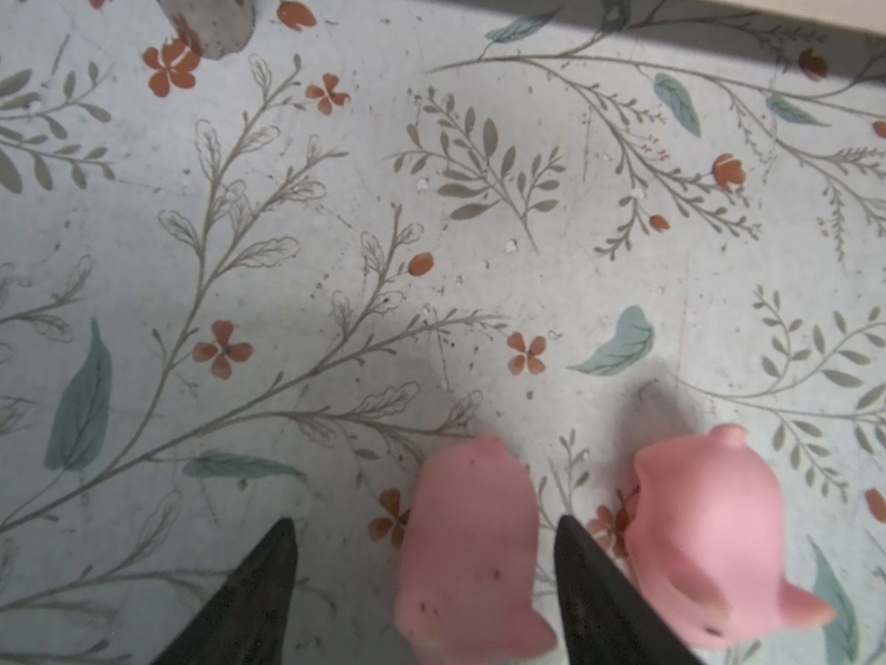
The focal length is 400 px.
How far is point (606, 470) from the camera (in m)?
0.11
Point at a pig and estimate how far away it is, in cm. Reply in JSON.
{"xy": [465, 617], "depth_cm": 7.9}
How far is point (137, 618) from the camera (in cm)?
9.6
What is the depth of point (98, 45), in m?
0.12
